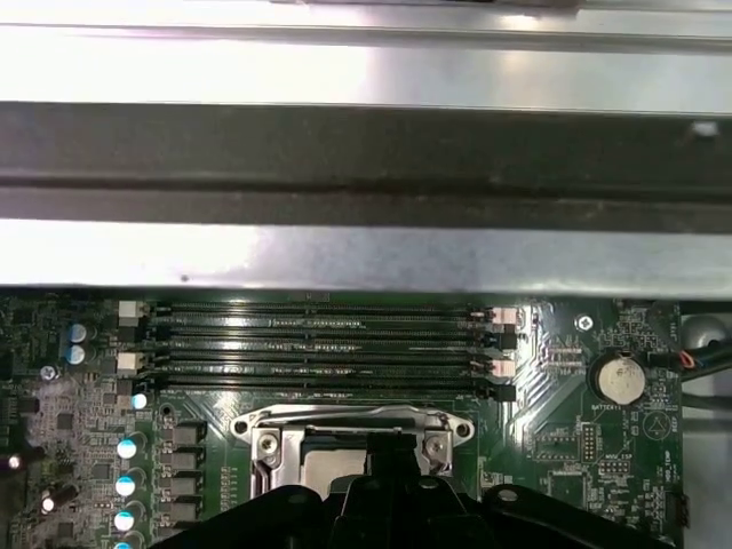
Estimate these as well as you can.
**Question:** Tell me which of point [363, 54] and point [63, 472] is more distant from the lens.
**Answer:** point [363, 54]

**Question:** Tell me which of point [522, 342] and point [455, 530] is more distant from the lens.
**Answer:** point [522, 342]

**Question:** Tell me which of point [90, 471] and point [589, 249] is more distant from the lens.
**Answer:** point [90, 471]

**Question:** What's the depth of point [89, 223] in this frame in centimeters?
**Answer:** approximately 4.6 cm

